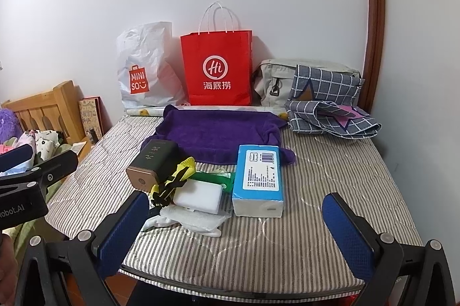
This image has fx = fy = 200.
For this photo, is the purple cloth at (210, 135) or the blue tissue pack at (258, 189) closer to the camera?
The blue tissue pack.

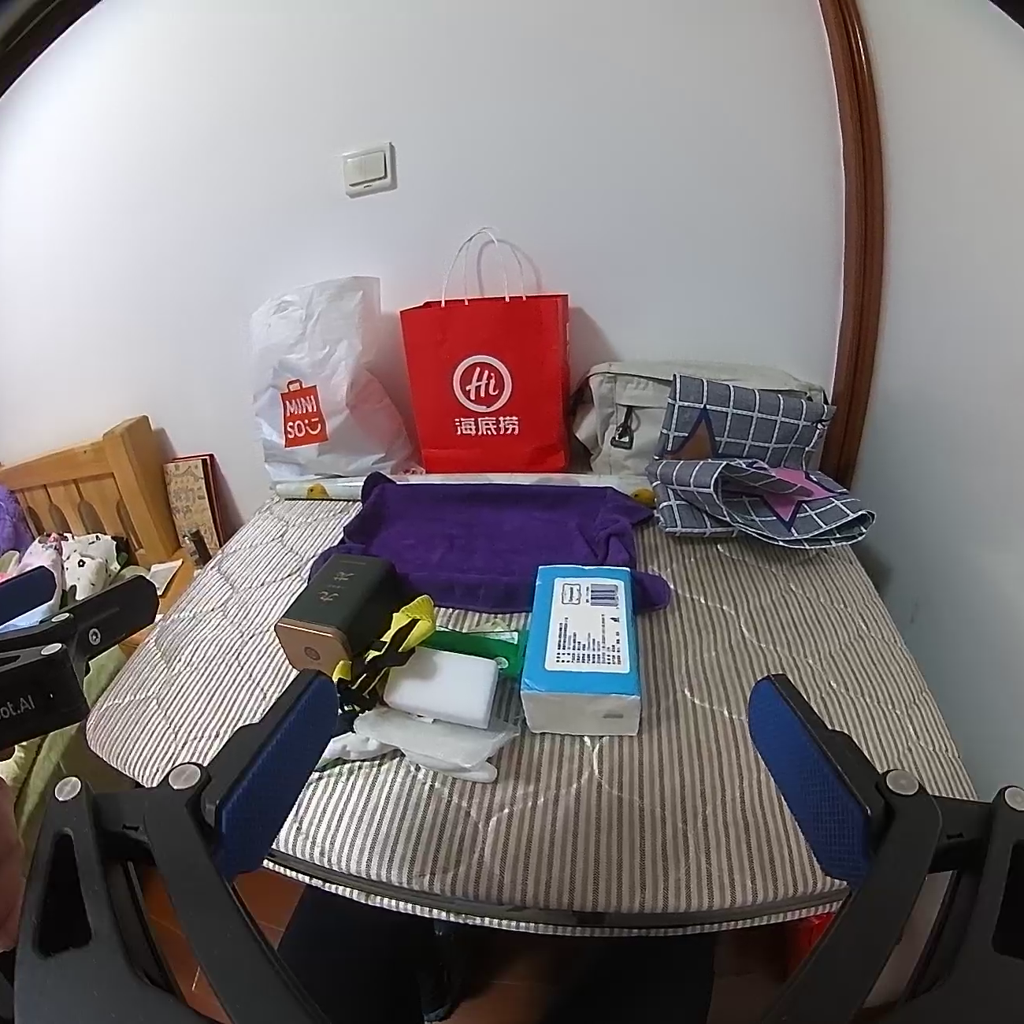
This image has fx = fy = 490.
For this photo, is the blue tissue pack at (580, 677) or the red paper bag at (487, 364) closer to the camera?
The blue tissue pack.

